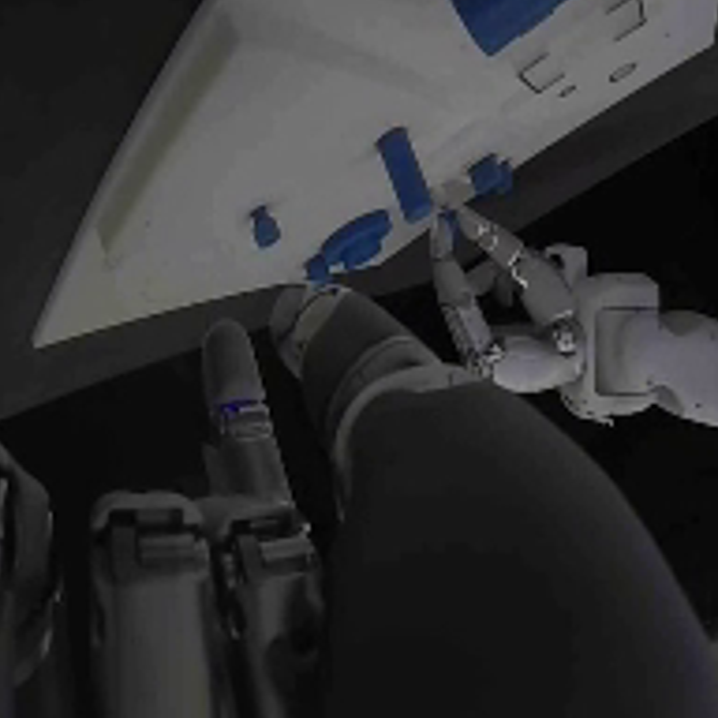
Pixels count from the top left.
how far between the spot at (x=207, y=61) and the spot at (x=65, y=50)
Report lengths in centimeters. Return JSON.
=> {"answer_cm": 4.2}
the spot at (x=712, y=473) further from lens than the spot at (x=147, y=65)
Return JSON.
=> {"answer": true}
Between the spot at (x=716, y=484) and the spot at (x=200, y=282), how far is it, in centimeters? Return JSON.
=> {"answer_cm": 135.0}
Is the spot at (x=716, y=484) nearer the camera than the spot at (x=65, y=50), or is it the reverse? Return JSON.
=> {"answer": "spot at (x=65, y=50)"}
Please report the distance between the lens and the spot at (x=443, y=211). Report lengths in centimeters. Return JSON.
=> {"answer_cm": 41.2}
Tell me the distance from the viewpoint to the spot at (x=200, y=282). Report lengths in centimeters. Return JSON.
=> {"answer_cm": 33.4}
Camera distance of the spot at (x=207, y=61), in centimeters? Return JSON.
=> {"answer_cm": 14.3}
